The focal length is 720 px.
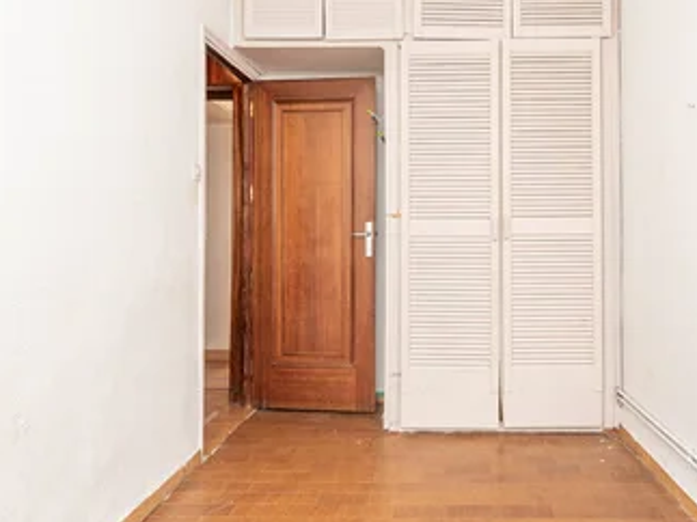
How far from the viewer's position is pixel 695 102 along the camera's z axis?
8.82 ft

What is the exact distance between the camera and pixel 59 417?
2.34m

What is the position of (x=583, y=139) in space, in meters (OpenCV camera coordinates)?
(1.30, -0.67, 3.83)

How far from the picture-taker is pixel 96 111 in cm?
253

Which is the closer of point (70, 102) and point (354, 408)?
point (70, 102)

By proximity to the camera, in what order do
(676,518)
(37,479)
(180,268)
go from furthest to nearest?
(180,268) → (676,518) → (37,479)

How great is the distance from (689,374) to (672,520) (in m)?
0.56

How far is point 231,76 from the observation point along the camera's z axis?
4369 mm

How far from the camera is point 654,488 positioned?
304 cm

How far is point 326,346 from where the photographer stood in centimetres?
452

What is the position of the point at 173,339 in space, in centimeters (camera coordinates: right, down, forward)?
(-74, 33, 325)

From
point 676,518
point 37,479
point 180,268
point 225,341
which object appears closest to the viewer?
point 37,479

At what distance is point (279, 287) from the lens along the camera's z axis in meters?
4.57

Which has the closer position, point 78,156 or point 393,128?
point 78,156

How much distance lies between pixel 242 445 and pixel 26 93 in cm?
230

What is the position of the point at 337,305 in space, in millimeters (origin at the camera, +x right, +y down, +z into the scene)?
(-54, 267, 4504)

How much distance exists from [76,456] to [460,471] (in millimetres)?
1695

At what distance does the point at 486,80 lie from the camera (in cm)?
388

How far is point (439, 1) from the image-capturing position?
12.7 feet

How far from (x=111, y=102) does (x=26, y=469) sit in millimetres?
1239

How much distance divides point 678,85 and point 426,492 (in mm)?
2034

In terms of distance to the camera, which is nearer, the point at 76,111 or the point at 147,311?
the point at 76,111

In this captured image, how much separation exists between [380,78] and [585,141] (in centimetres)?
143
